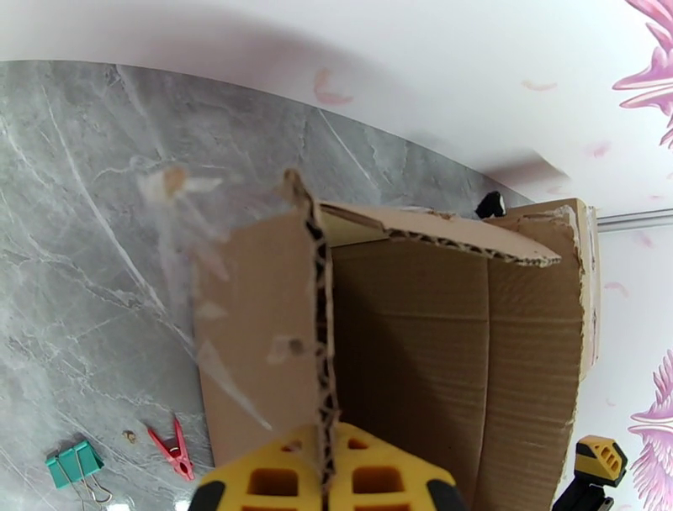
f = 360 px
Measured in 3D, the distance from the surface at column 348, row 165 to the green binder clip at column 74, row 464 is 377 mm.
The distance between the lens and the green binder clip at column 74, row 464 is 179 mm.
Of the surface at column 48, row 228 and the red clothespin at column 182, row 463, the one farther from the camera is the red clothespin at column 182, row 463.
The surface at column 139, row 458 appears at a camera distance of 220 mm.
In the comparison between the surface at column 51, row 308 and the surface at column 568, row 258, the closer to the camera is the surface at column 568, row 258.
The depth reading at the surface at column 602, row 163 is 387 mm.
